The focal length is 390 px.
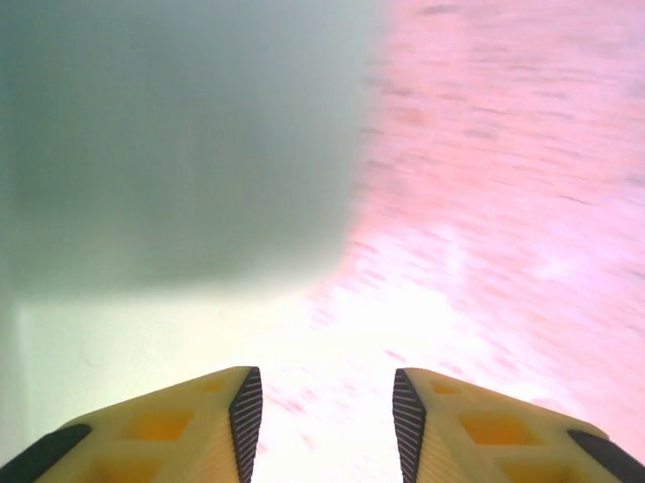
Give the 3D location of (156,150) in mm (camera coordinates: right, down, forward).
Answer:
(-47, -26, 111)

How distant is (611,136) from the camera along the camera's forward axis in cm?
13.7

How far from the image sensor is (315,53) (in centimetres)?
11.1

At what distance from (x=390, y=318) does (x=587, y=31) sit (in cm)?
11.4

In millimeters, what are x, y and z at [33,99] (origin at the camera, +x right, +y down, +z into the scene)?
(-76, -37, 102)

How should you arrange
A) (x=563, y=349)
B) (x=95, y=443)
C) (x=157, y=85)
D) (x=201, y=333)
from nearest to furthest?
(x=95, y=443), (x=157, y=85), (x=201, y=333), (x=563, y=349)

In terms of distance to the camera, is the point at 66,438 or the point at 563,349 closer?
the point at 66,438

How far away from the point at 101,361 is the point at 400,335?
10.2 centimetres

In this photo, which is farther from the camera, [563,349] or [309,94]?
[563,349]

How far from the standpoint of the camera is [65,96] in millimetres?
103

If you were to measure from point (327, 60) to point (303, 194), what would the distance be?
0.039m

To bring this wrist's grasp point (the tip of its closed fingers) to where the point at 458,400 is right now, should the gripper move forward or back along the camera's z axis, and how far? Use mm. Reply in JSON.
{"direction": "back", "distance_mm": 21}

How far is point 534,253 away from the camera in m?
0.145

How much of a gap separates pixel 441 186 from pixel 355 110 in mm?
39

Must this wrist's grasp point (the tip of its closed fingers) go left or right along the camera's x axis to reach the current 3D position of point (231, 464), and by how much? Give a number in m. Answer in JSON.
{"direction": "left", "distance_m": 0.018}

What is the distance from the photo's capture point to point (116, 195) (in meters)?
0.112

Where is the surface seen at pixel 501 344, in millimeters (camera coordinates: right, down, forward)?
(71, 41, 155)

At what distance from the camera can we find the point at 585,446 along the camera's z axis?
0.191 ft

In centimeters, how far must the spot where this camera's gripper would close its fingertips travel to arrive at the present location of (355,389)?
6.0

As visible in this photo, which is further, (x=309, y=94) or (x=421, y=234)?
(x=421, y=234)

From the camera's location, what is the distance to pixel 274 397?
0.142 metres

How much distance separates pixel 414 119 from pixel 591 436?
93 millimetres

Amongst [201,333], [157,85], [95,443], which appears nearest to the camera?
[95,443]

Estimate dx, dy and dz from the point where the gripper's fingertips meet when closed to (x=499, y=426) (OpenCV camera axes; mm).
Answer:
(30, -1, -23)

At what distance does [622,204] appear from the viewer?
0.146 m

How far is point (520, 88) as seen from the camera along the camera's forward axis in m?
0.126

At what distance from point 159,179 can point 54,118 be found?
0.099ft
